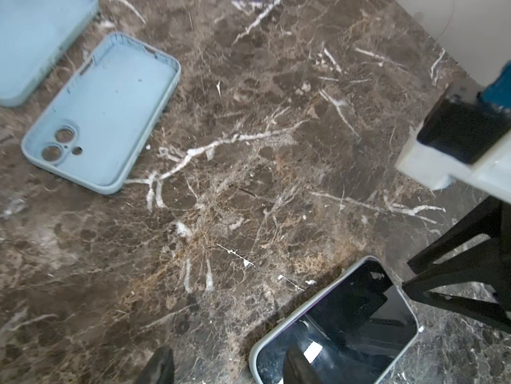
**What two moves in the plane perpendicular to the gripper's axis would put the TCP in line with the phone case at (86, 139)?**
Move the gripper 4.5 inches left and 2.0 inches up.

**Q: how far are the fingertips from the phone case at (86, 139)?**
Distance is 7.7 inches.

